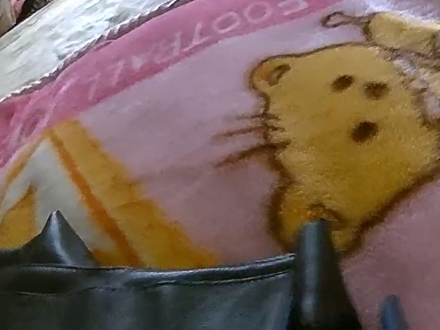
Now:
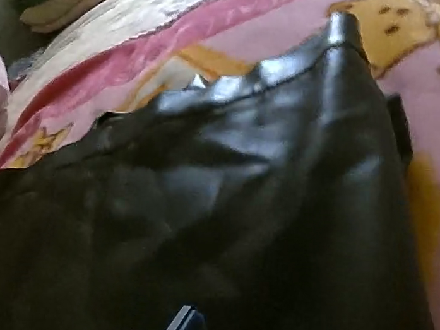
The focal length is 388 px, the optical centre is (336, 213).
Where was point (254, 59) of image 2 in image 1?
[139, 168]
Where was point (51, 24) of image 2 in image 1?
out of view
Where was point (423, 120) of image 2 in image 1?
out of view
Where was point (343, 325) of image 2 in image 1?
out of view
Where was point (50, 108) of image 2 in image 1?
out of view
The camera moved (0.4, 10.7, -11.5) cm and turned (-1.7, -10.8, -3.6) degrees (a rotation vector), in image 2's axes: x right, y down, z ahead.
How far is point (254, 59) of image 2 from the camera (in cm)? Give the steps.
Match in image 1: (139, 168)
Lens distortion: too large to triangulate
Depth: about 34.3 cm
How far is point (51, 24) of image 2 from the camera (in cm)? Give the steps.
Match in image 1: out of view, so can't triangulate
Depth: about 141.1 cm
